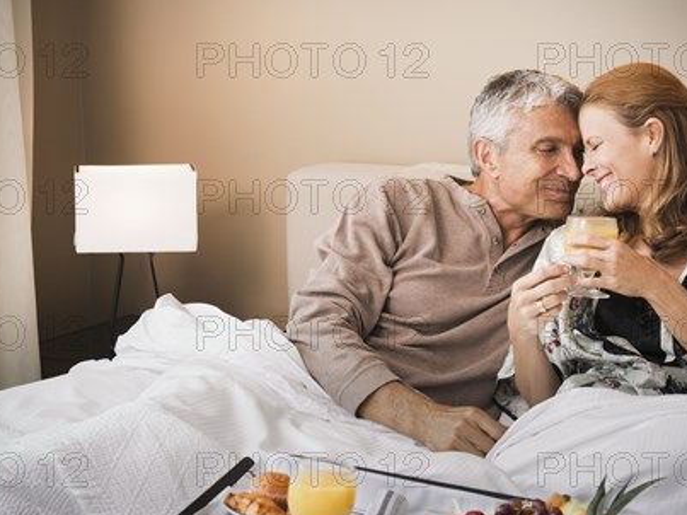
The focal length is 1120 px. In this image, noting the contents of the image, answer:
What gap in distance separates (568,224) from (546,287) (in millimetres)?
133

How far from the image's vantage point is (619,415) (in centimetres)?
177

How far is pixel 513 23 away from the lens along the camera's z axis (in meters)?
3.10

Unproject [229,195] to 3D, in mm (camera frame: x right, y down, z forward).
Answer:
(-373, -203, 3675)

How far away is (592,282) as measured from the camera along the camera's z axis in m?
2.06

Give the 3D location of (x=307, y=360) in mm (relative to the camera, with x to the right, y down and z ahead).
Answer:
(-75, 215, 2350)

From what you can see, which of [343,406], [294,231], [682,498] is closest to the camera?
[682,498]

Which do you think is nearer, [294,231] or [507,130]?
[507,130]

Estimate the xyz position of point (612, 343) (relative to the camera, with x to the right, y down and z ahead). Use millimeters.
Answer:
(522, 167, 2171)

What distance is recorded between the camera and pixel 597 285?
2.05m

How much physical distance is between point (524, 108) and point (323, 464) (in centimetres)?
120

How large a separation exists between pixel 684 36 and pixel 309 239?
113 cm

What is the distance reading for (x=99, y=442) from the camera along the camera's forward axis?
70.4 inches

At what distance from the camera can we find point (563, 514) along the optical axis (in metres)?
1.44

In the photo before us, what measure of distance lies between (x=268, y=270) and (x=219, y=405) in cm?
158

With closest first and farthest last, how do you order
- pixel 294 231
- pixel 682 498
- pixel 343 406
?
pixel 682 498
pixel 343 406
pixel 294 231

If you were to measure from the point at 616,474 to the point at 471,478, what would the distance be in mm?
222

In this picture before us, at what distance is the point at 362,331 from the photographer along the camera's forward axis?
245cm

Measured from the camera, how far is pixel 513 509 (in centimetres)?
148

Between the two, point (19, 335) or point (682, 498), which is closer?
point (682, 498)

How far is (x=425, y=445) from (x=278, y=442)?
30cm

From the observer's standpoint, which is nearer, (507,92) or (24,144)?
(507,92)

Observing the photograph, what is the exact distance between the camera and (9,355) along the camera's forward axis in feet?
11.2
